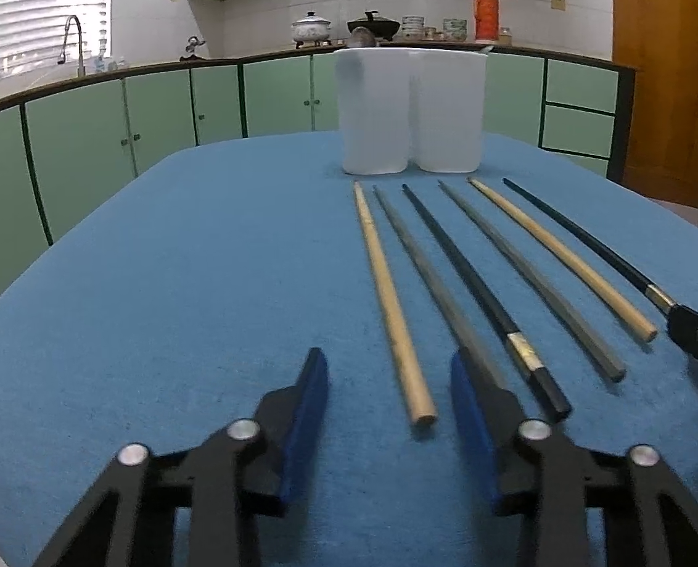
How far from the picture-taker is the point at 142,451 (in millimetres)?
70

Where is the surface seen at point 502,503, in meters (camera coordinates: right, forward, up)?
(0.029, 0.061, -0.044)

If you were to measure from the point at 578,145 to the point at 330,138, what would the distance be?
155.6cm

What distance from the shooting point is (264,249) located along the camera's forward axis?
0.726 feet

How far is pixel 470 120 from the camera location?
332 millimetres

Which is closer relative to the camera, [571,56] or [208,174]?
[208,174]

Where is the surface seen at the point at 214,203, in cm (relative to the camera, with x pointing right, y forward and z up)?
(-11.7, 30.8, 6.7)

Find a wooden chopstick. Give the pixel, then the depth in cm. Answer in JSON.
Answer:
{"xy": [387, 290], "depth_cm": 16.8}

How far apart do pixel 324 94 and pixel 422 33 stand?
61.6cm

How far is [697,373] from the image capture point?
105 mm

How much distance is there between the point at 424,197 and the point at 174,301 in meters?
0.20

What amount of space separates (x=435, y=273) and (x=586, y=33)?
7.988 feet

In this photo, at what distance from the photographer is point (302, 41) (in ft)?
6.26

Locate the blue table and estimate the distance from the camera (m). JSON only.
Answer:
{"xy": [171, 296], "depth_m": 0.182}

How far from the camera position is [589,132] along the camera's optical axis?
1.45 meters

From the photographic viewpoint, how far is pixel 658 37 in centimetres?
135.8

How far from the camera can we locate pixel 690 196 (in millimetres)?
1760

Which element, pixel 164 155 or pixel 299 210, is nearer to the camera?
pixel 299 210

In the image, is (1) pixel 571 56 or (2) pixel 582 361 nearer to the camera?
(2) pixel 582 361
